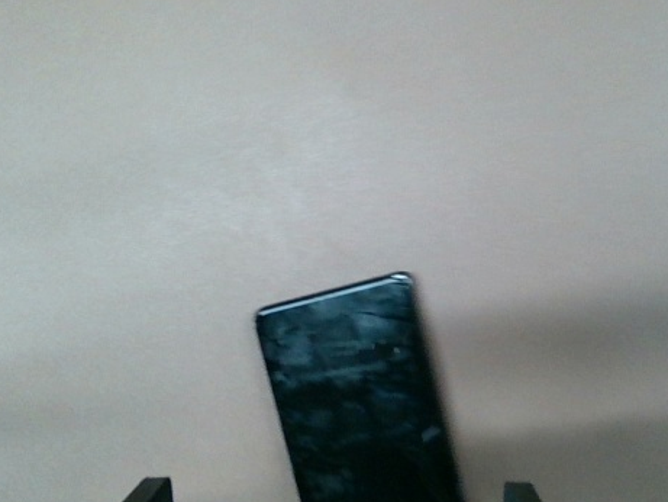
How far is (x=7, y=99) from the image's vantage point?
284mm

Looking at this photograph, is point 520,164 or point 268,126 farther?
point 268,126

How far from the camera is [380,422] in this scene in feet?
0.800

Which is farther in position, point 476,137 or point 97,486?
point 97,486

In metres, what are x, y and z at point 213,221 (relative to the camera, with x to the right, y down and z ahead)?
(-0.054, -0.013, 0.264)

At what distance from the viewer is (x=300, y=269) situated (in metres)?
0.255

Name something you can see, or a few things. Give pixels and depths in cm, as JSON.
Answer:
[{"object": "long slim black phone", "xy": [370, 450], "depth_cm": 24.5}]

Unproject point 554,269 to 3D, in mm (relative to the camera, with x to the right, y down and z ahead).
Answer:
(94, 8, 233)

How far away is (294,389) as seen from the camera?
0.252m

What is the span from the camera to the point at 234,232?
262mm

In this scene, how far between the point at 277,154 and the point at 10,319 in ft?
0.512

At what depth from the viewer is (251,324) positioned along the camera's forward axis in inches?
10.24

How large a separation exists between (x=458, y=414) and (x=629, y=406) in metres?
0.073

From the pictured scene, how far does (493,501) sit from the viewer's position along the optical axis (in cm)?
23.8

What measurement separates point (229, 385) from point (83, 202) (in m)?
0.111

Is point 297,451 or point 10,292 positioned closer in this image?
point 297,451

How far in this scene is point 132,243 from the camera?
27.2cm

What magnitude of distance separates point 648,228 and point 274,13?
187 millimetres
